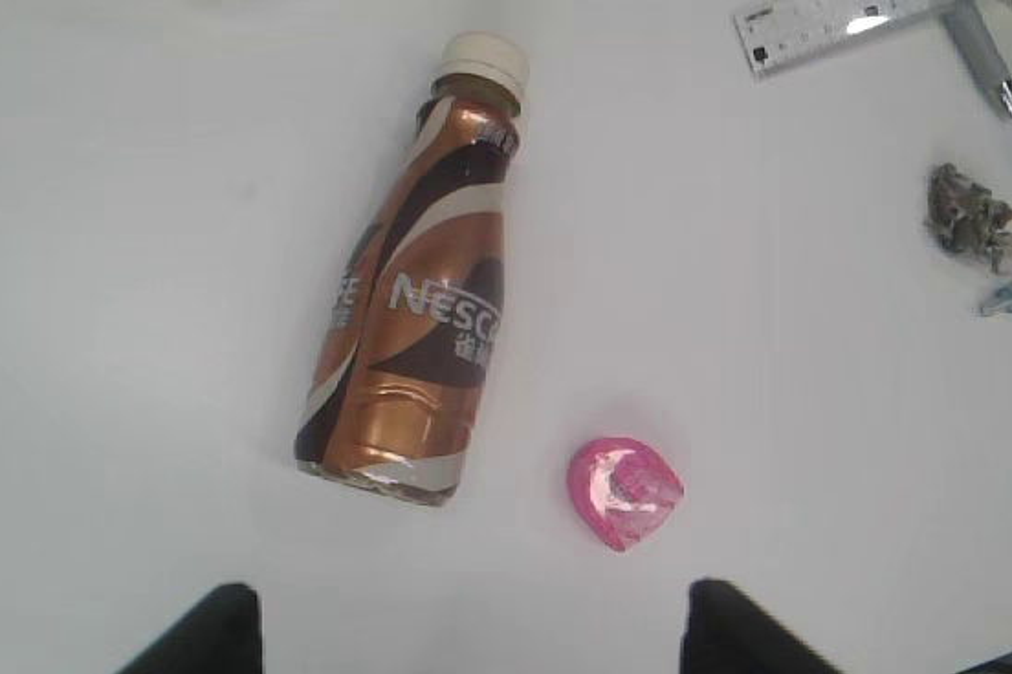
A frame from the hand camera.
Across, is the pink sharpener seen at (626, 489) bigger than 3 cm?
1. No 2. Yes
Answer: 2.
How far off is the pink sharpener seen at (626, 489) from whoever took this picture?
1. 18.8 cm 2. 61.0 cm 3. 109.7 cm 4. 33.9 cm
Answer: 4.
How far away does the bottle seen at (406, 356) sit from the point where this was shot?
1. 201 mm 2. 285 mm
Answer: 2.
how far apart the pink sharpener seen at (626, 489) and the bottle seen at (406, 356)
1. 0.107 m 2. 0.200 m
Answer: 1.
